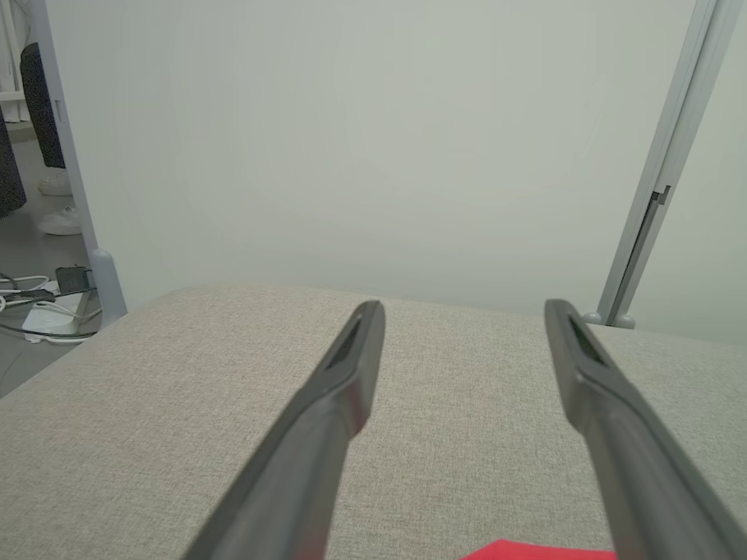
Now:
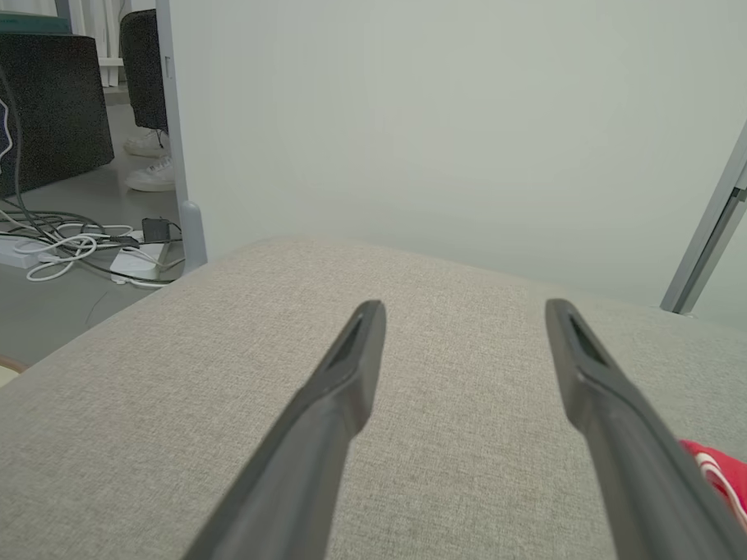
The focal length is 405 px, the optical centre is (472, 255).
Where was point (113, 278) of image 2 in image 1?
[27, 337]
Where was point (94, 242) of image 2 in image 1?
[2, 300]
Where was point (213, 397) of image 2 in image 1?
[83, 499]
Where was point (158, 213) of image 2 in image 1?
[75, 260]
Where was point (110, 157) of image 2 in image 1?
[21, 200]
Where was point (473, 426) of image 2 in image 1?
[370, 497]
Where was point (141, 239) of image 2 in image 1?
[57, 290]
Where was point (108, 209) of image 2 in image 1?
[22, 258]
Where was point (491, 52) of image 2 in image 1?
[402, 77]
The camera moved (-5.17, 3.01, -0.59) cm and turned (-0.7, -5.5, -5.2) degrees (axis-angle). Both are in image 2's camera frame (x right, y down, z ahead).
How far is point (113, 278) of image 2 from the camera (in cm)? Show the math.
In image 1: (27, 337)
Lens distortion: too large to triangulate
Depth by eye ≈ 99.8 cm
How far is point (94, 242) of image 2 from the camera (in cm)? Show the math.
In image 1: (2, 300)
Lens distortion: too large to triangulate
Depth by eye ≈ 103.3 cm
